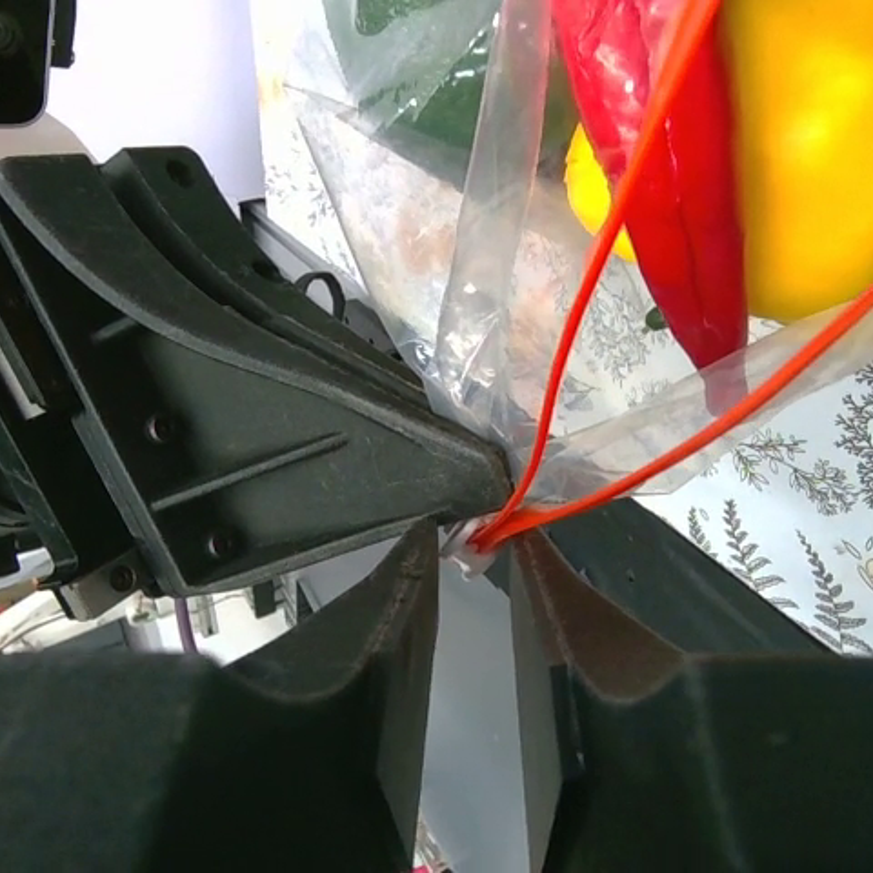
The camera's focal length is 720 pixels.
Should the end effector go left or right so it's aligned with the yellow pepper at <857, 91>?
A: left
B: right
Answer: B
How far does the TCP still need to travel forward to reach the level of the yellow pepper at <857, 91>?
A: 1 cm
B: 3 cm
Answer: B
